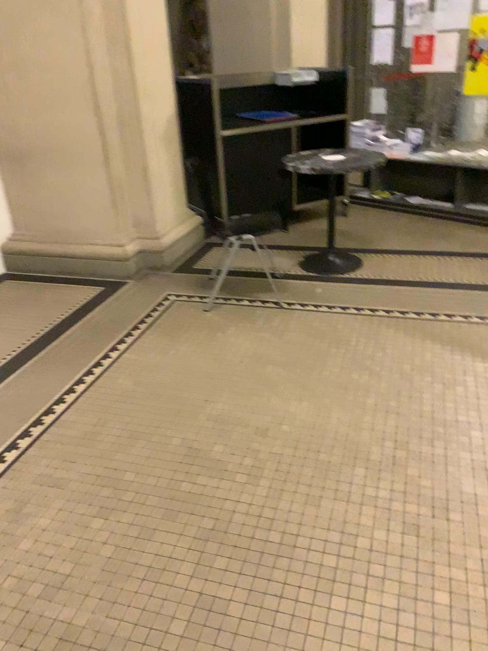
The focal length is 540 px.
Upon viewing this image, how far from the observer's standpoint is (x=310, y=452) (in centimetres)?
204

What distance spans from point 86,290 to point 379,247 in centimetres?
216

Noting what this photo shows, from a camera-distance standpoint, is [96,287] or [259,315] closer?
[259,315]

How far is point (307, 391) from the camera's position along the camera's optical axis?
241 centimetres

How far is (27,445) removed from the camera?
7.06 feet

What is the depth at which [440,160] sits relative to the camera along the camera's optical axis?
15.4 ft

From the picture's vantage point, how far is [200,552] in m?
1.64

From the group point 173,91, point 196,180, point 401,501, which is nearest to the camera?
point 401,501

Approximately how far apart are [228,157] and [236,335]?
5.53ft

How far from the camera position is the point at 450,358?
2.58 meters

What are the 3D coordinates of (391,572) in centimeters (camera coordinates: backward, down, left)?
(-154, 73, -43)

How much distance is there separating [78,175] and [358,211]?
255cm

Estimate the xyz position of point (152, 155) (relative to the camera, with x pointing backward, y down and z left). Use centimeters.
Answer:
(-369, -112, 62)

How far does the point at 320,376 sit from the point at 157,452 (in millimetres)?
853

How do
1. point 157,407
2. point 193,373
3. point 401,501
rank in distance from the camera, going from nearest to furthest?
point 401,501 → point 157,407 → point 193,373

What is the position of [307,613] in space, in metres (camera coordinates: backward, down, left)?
(-1.45, 0.79, -0.17)

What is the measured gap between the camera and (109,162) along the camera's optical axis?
11.7 feet

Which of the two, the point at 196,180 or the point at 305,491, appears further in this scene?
the point at 196,180

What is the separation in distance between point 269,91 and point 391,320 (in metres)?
2.78

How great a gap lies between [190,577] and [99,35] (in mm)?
3084

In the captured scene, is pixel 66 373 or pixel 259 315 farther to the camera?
pixel 259 315

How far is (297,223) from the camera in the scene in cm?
473

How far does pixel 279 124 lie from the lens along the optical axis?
424cm
